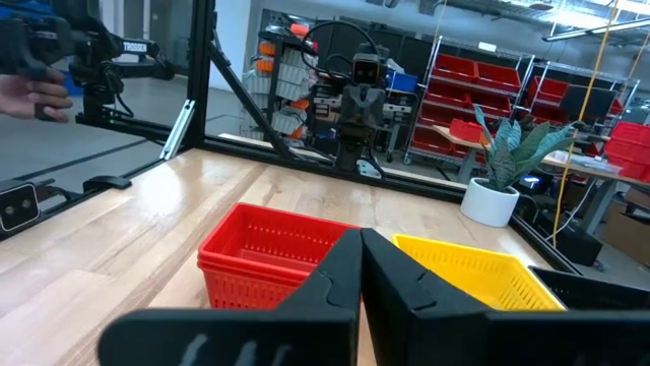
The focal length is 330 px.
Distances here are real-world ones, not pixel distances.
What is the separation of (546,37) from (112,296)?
4.81 meters

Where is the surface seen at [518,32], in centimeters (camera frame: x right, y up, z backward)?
(221.5, 177.8, -384.1)

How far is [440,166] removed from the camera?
12.277 ft

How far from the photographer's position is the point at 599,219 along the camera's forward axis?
109.58 inches

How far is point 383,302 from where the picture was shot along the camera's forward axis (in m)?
0.08

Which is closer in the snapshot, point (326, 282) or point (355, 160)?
point (326, 282)

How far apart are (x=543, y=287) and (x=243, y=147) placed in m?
0.65

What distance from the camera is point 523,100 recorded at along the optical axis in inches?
139.49

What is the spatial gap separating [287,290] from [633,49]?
16.733ft

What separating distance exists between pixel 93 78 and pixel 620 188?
3.88 metres

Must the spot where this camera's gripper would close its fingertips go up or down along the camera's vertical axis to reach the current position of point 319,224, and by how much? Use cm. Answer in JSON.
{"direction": "down", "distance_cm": 2.6}

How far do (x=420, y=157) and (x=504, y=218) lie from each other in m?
3.25

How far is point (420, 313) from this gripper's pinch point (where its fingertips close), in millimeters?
52

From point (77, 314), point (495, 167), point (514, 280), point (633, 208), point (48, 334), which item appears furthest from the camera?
point (633, 208)

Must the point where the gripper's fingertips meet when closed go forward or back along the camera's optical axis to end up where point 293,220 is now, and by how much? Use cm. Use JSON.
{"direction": "forward", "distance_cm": 27.0}

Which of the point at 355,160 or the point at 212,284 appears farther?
the point at 355,160

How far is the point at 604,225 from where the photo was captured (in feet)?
10.03

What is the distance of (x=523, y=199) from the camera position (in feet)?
2.36

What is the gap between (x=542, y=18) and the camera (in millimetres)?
3775

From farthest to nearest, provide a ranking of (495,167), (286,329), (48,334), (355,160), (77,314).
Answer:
(355,160), (495,167), (77,314), (48,334), (286,329)

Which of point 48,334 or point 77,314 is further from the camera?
point 77,314

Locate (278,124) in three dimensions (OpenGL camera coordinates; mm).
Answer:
(-403, 497, -2745)

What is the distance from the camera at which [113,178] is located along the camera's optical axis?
20.24 inches

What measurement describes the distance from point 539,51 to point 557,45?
19.5 centimetres

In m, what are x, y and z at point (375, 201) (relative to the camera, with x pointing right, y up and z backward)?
(0.094, -0.033, -0.662)

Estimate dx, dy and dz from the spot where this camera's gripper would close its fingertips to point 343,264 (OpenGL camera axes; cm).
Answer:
(-0.7, 0.0, 3.1)

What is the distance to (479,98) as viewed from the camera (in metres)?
3.57
